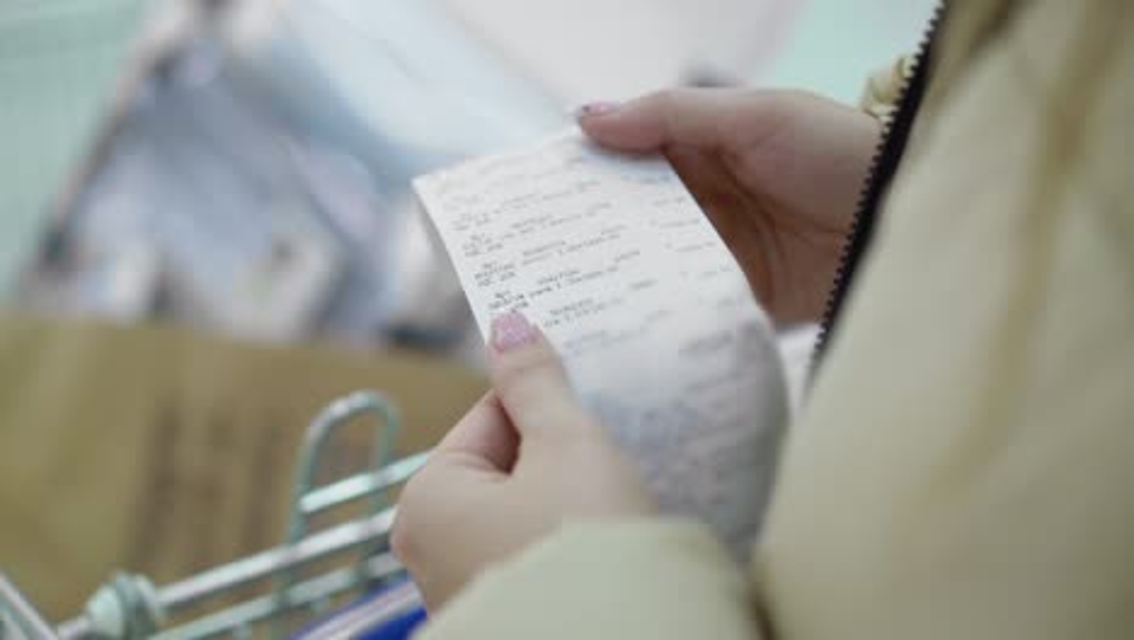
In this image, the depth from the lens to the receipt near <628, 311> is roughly 46.9 cm.
